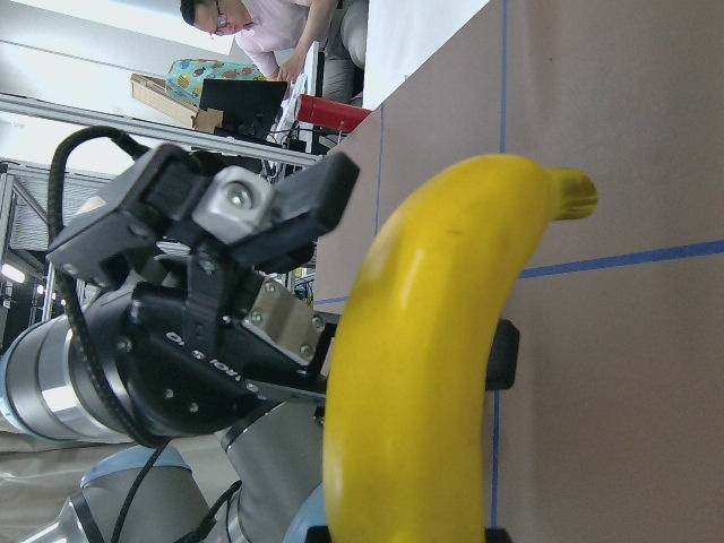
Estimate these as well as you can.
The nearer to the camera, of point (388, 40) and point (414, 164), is point (414, 164).
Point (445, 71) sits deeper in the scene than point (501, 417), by 217mm.
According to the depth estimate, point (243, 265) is 158mm from the camera.
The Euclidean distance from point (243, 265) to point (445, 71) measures 776mm.
